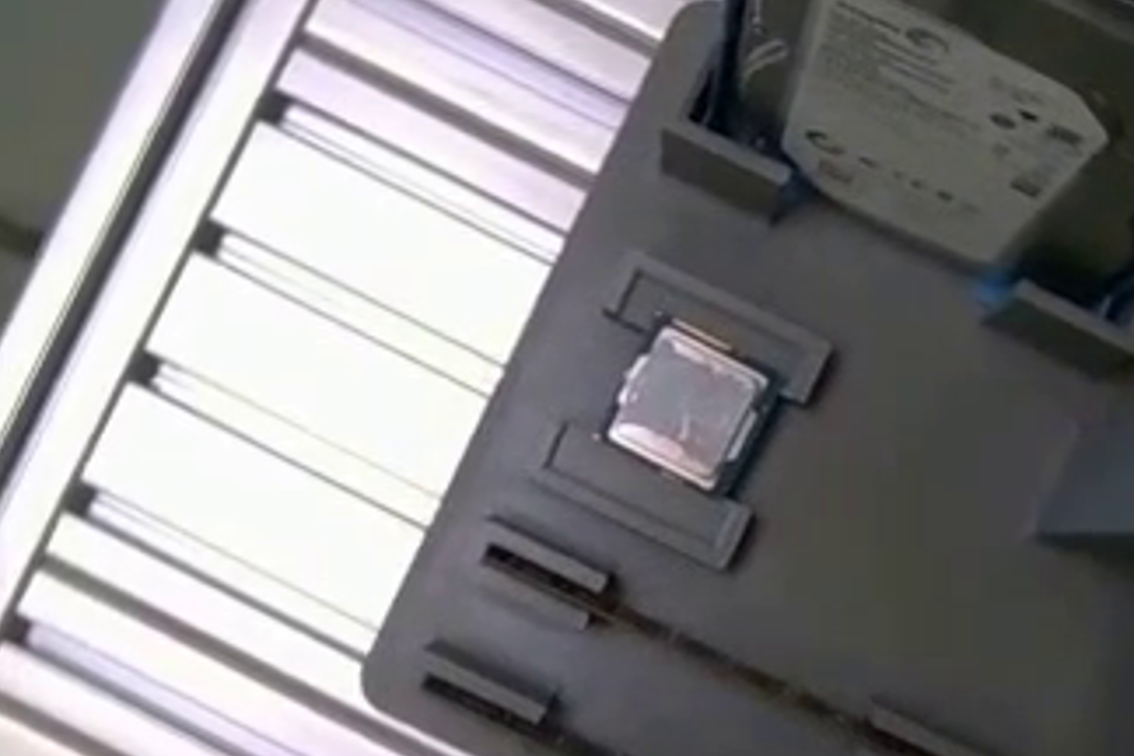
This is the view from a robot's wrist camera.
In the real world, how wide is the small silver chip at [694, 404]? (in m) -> roughly 0.035m
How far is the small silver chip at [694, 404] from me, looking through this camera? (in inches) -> roughly 13.7in
